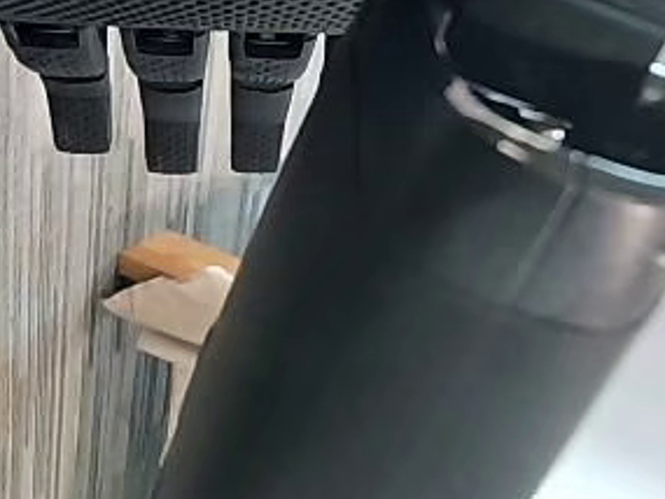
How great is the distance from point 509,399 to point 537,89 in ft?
0.091

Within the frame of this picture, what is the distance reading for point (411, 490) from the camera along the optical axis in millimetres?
69

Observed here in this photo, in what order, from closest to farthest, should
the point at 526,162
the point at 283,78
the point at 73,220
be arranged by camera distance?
the point at 526,162, the point at 283,78, the point at 73,220

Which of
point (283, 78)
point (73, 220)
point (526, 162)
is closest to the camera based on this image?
point (526, 162)

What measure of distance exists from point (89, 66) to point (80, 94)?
0.013 metres

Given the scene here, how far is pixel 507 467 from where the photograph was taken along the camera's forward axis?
0.225 ft

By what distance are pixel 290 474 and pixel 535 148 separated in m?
0.037

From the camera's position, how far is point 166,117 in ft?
0.591

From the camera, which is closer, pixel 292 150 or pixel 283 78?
pixel 292 150

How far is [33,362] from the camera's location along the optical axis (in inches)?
38.63

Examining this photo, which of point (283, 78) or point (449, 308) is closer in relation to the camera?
point (449, 308)

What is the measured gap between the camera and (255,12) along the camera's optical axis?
102 mm

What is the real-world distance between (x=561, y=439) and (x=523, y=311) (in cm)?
1.6

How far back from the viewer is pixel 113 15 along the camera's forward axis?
10.2 centimetres

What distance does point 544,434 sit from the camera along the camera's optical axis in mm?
67

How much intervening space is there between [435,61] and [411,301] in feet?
0.066

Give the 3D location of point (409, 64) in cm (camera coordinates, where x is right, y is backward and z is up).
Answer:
(0.7, -6.0, 1.6)

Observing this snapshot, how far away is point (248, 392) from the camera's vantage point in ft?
0.229

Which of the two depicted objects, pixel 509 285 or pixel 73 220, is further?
pixel 73 220

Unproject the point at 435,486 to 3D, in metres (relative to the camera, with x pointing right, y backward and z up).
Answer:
(0.009, -0.069, -0.021)

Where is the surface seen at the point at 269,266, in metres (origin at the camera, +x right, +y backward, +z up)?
(-0.006, -0.068, -0.002)

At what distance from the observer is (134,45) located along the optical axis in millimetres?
157
